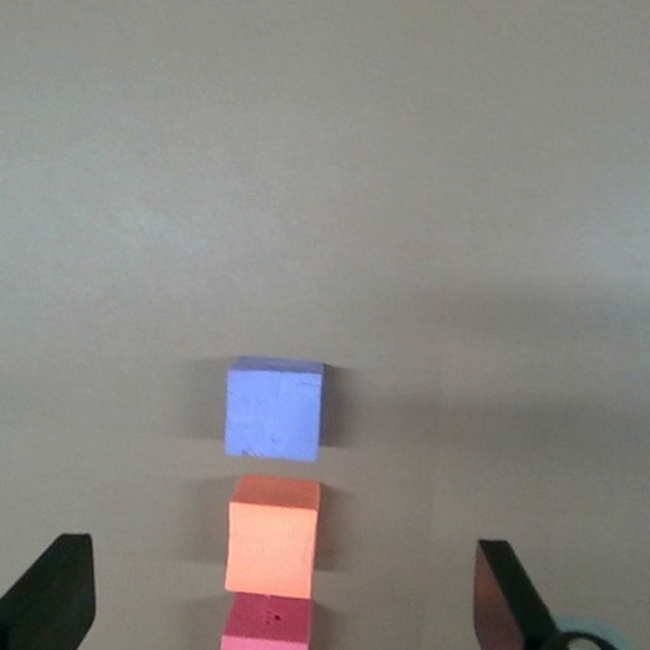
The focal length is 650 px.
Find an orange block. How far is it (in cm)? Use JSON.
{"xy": [274, 538], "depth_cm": 43.8}
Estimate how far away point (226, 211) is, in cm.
47.5
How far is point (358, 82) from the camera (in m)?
0.463
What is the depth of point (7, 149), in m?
0.474
